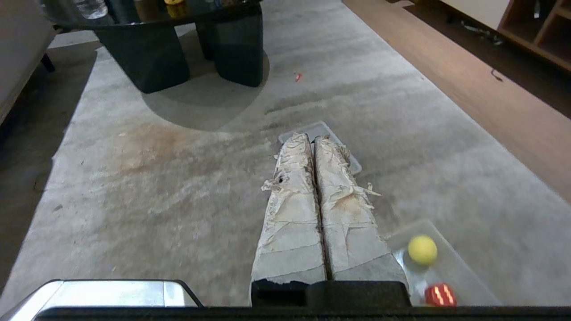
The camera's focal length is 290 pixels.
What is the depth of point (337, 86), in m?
1.243
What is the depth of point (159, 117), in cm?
118.3
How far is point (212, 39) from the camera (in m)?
1.183
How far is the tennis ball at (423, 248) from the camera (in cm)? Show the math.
Real size ≈ 6.8 cm
Edges: (413, 260), (432, 240)
Apparent size = √((432 - 413)² + (260 - 240)²) = 28 px
Depth = focal length × real size / apparent size = 290 × 6.8 / 28 = 70.4 cm
